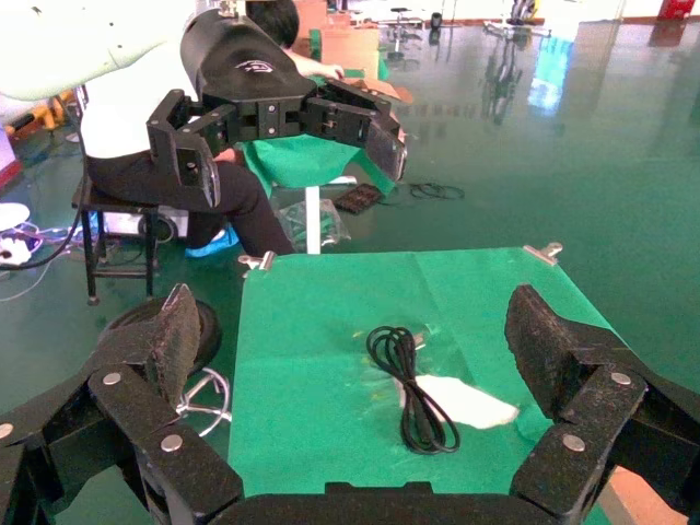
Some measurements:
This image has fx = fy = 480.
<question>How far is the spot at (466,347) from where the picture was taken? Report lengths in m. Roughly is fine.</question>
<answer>around 0.72 meters</answer>
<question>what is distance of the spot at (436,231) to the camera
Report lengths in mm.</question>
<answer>around 2331 millimeters</answer>
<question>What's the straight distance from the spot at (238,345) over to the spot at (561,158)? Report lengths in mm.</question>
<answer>around 2855 millimeters</answer>
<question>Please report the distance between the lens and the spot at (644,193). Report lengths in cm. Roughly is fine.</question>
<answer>around 263 centimeters</answer>
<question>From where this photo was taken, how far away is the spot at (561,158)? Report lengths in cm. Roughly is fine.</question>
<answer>around 303 centimeters</answer>
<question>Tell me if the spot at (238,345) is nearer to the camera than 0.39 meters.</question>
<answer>no</answer>
